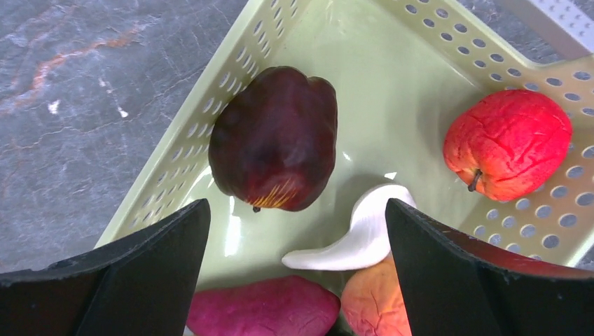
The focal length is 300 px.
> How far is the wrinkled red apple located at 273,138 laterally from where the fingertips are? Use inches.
About 0.5 in to the left, I think.
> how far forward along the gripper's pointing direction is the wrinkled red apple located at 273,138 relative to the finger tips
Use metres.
Roughly 0.027 m ahead of the tips.
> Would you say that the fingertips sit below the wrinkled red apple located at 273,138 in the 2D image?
Yes.
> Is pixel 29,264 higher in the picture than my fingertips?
No.
